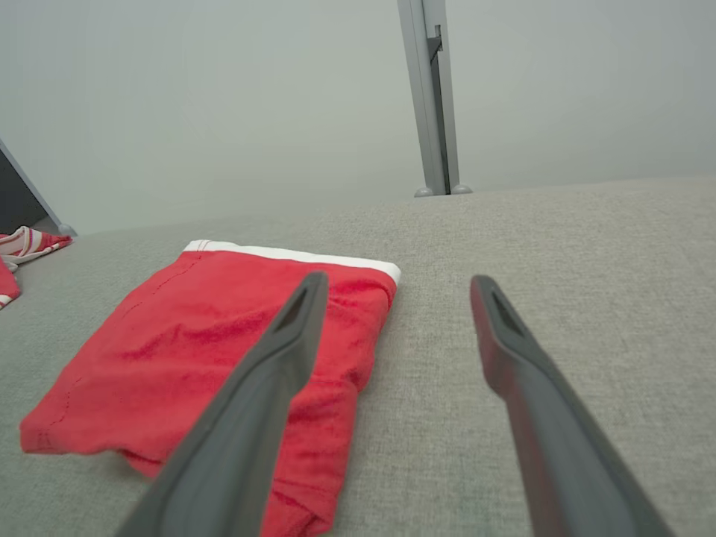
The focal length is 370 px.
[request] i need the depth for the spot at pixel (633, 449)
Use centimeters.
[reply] Somewhere near 13.5cm.
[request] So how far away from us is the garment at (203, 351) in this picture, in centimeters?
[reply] I'd say 18.8cm.
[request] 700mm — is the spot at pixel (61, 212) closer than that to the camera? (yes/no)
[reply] No
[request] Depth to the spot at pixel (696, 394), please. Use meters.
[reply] It's roughly 0.142m from the lens.
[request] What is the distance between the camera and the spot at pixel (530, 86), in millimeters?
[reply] Depth: 524mm.
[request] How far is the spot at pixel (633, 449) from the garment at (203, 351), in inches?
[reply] About 7.8in, straight-line.
